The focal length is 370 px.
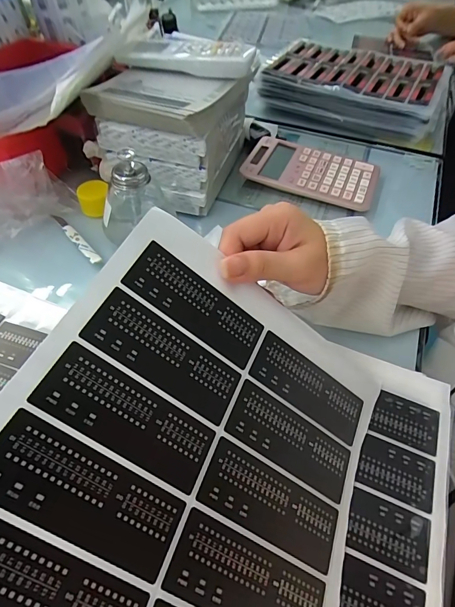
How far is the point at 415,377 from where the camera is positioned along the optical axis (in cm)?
29.6

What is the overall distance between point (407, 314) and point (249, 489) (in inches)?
9.39

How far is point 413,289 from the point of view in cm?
32.6

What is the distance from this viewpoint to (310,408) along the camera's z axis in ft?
0.818

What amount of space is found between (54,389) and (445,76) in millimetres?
713

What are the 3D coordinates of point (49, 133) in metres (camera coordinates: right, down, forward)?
(-0.231, -0.219, 0.475)

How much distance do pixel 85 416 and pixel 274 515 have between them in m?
0.120

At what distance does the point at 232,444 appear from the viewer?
21.3 cm

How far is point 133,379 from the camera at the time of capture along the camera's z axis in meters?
0.198

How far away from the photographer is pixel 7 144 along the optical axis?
41.6 cm

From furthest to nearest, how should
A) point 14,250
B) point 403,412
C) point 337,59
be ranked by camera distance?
point 337,59, point 14,250, point 403,412

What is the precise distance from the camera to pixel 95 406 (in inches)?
7.25

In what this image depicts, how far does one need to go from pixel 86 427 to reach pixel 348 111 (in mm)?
584

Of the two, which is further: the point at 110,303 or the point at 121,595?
the point at 110,303

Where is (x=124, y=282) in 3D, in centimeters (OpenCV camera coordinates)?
(-6.0, -1.2, 21.3)

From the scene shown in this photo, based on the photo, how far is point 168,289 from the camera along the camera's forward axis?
225 mm

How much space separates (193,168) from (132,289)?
0.244 m

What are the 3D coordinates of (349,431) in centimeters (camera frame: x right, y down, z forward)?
(8.6, 9.1, 25.9)

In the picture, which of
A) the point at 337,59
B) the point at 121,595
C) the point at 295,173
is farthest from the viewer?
the point at 337,59

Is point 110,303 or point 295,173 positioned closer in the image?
point 110,303

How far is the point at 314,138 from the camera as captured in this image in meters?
0.590

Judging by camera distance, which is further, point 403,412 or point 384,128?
point 384,128

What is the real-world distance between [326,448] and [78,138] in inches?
17.96
